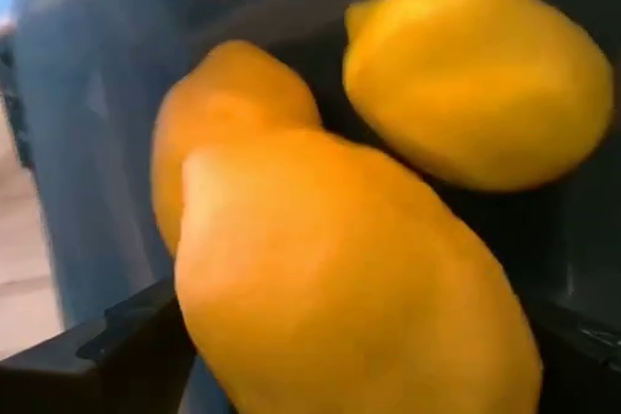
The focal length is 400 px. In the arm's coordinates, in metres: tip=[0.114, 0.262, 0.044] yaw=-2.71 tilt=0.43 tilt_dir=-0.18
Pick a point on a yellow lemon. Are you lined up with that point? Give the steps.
Yellow lemon: at (359, 292)
Going straight down, the gripper lands at: (325, 280)
Error right in the image ≈ 0.017 m
Error up in the image ≈ 0.010 m (measured in the arm's xy plane; from this camera angle, the point appears below the landing spot)
Image right, in the arm's axes = (cos(yaw), sin(yaw)) = (cos(-2.71), sin(-2.71)) = (-0.908, -0.418)
Image up, in the arm's axes = (-sin(yaw), cos(yaw)) = (0.418, -0.908)
Move = error right × image right + error up × image up = 0.017 × (-0.908, -0.418) + 0.010 × (0.418, -0.908) = (-0.011, -0.016) m
Target = tip + move = (0.114, 0.262) + (-0.011, -0.016) = (0.103, 0.246) m
Distance to move = √((-0.011)² + (-0.016)²) = 0.019 m
Lined up (within 0.02 m)? 0.019 < 0.02, so yes
